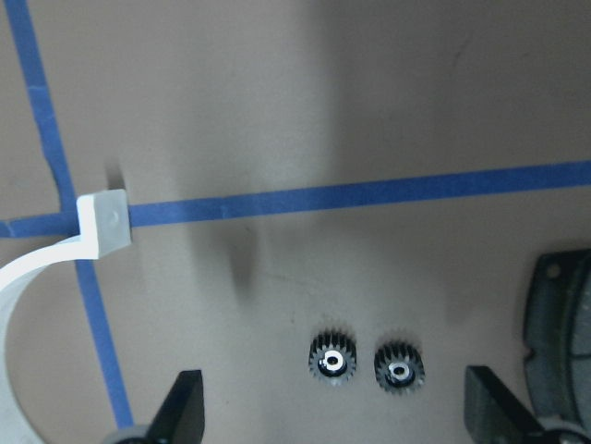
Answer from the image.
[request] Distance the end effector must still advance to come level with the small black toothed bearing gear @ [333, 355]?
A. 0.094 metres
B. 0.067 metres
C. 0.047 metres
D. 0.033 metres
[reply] C
